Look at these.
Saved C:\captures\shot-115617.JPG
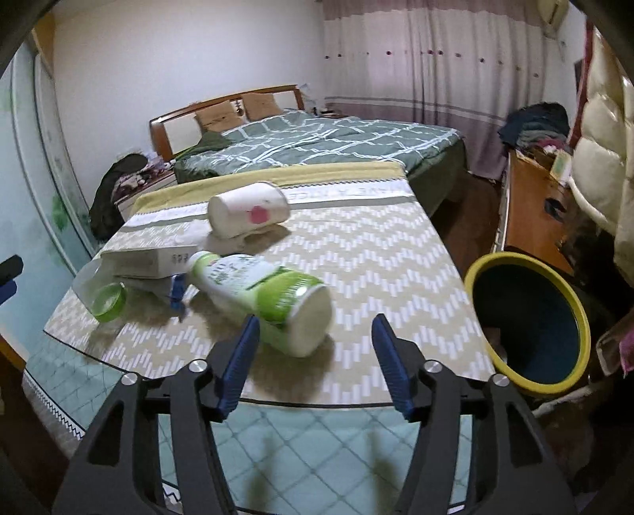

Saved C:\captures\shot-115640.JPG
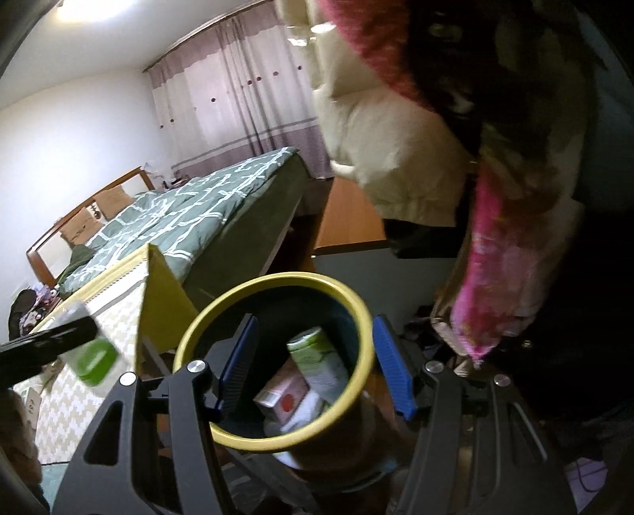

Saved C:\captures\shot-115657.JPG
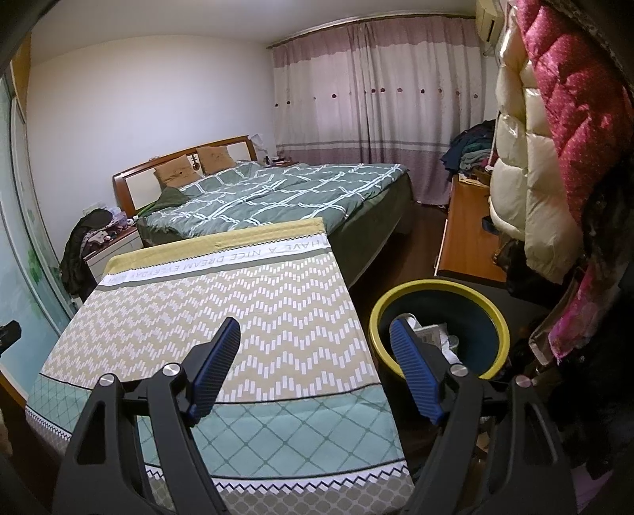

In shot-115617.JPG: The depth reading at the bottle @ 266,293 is 0.153 m.
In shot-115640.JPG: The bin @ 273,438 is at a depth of 0.155 m.
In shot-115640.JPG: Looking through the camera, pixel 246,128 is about 2.654 m away.
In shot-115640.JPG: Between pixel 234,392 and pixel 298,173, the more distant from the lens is pixel 298,173.
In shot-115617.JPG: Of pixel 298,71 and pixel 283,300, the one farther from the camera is pixel 298,71.
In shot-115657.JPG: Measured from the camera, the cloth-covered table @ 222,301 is 0.362 m away.
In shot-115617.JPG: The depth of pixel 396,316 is 0.193 m.
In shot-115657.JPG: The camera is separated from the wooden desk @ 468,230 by 0.854 m.
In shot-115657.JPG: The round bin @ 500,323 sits 0.297 m from the camera.
